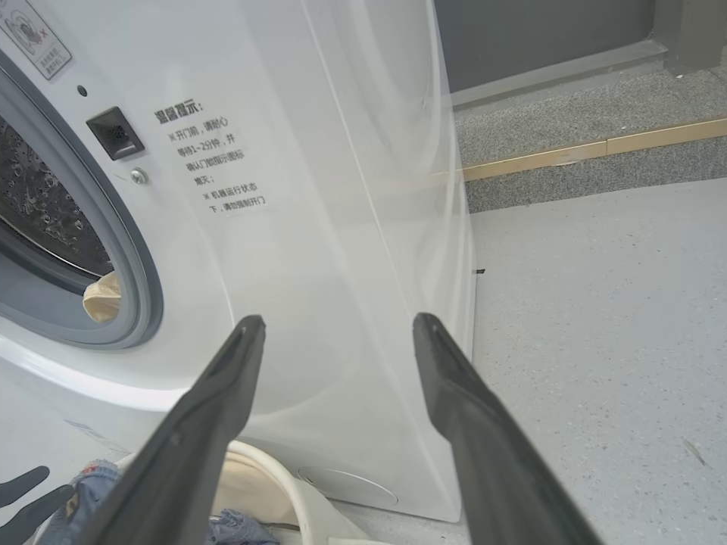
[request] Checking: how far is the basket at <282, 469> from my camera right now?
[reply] Around 0.31m.
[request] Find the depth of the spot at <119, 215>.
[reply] Around 0.22m.
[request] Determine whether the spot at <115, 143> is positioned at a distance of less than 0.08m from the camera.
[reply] No.
